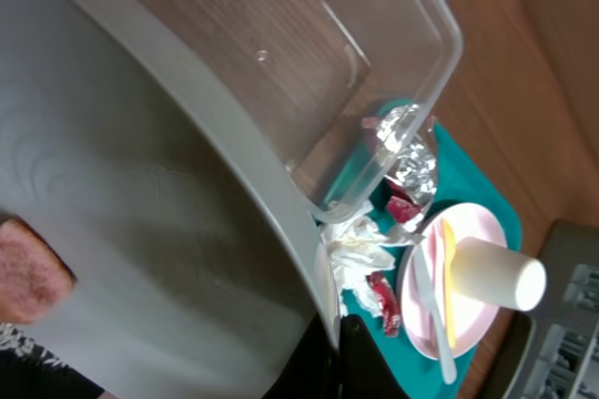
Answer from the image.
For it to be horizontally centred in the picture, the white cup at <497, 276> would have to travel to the left.
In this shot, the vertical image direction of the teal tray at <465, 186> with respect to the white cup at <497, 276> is up.
